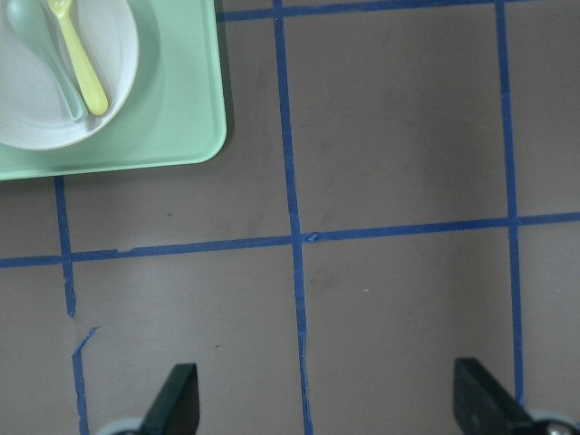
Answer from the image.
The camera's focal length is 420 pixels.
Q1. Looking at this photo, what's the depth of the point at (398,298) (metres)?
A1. 0.464m

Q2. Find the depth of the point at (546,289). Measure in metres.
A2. 0.470m

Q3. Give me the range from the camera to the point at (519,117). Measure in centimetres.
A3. 45.3cm

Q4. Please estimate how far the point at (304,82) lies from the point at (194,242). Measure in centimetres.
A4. 20.5cm

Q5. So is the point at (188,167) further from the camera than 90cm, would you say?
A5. no

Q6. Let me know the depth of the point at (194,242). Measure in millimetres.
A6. 450mm

